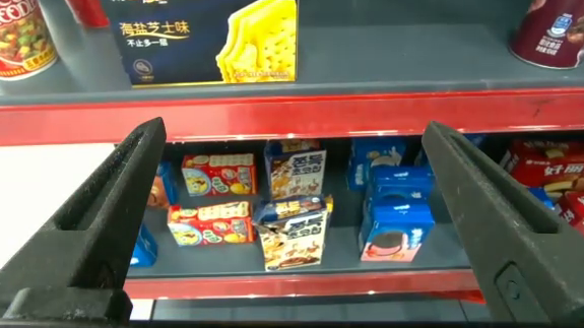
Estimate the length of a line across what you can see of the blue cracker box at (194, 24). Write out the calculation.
Real span ≈ 16.9 cm
Edge pixels: (110, 24), (297, 24)
Span in the image = 297 - 110 = 187 px
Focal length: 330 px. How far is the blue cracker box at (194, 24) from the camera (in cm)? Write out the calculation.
Depth = focal length * real span / span in the image = 330 * 16.9 / 187 = 29.8 cm
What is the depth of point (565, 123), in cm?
33.9
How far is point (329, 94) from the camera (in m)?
0.337
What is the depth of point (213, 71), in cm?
33.4
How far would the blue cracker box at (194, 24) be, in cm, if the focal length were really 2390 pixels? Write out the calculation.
Depth = focal length * real span / span in the image = 2390 * 16.9 / 187 = 216.0 cm
